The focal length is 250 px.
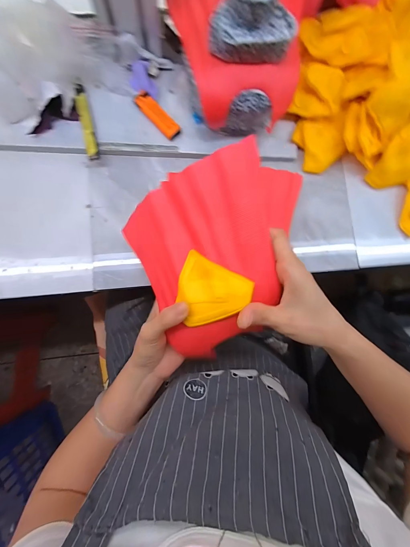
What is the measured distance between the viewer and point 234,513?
190 mm

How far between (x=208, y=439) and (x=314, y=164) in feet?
1.301

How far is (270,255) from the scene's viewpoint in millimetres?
246

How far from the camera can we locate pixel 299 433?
0.241m

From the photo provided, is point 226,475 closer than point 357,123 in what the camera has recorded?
Yes

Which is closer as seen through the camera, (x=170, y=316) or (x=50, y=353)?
(x=170, y=316)

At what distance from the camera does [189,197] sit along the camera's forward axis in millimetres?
245

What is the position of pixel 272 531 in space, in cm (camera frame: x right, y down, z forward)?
(4.9, 18.7, 17.9)

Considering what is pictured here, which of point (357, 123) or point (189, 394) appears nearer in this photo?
point (189, 394)

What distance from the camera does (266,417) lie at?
25.0 cm

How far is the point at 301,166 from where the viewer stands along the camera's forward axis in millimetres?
396

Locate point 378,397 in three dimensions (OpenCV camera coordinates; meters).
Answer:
(0.194, 0.138, 0.277)

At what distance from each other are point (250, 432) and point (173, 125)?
39.9cm

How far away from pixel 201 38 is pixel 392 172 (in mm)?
330

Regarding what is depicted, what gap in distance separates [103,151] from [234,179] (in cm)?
23.8

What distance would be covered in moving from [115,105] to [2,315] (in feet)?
3.384

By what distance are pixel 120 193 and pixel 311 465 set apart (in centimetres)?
39.3

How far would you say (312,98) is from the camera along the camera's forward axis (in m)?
0.372

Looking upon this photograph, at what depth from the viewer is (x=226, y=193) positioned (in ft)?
0.770

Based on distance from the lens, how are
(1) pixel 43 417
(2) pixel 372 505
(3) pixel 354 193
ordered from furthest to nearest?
(1) pixel 43 417 > (3) pixel 354 193 > (2) pixel 372 505

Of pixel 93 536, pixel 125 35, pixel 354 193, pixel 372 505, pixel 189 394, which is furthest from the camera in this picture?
pixel 354 193

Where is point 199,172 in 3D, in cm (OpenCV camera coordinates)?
(-0.5, -9.6, 23.5)

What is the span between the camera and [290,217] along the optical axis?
0.351 metres
